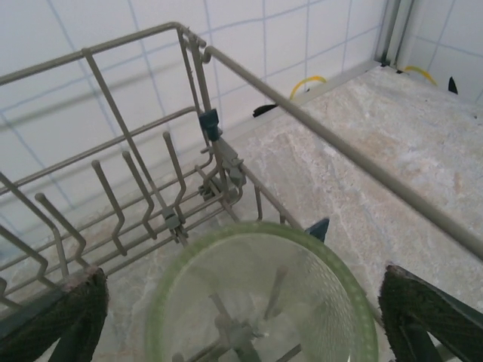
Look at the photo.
Compute the distance between the fingertips and the dish rack at pixel (x=227, y=175). 5.4 inches.
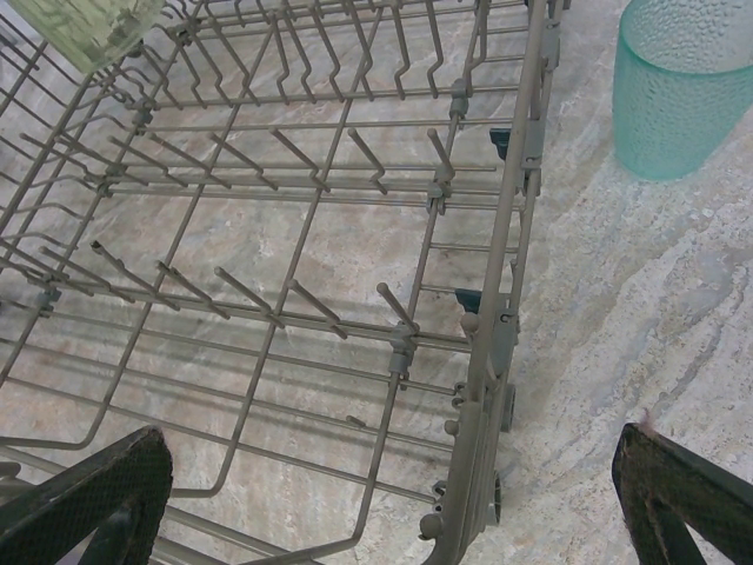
Compute the distance between the fingertips and the textured teal plastic tumbler at pixel (x=697, y=53). 12.1 inches.
